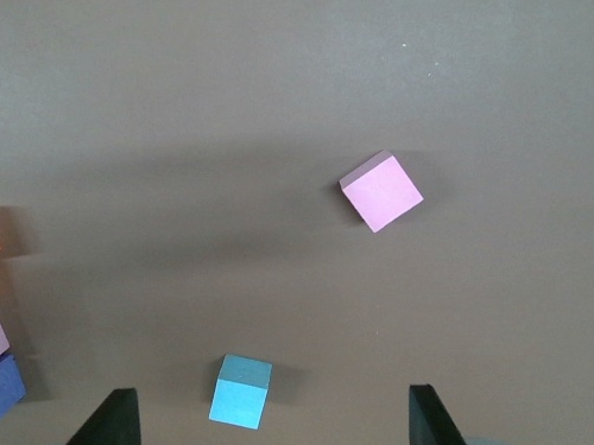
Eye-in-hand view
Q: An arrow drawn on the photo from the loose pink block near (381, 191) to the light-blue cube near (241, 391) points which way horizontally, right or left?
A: Left
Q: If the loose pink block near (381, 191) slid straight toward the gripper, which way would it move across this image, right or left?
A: Left
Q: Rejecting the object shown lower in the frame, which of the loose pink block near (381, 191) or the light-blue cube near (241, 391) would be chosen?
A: The loose pink block
